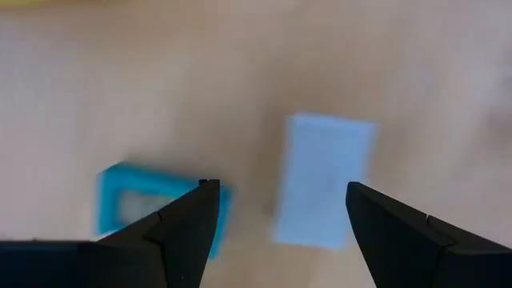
Which lateral side of the pale blue block located at (324, 180), as seen in the photo, are the fingertips on?
A. right
B. left
B. left
i want the pale blue block located at (324, 180) where the teal block located at (132, 201) is. how far left/right, up/down and forward/back in camera terms?
A. 101 mm left, 12 mm down, 5 mm forward
B. 101 mm right, 12 mm down, 5 mm forward
A. 101 mm left, 12 mm down, 5 mm forward
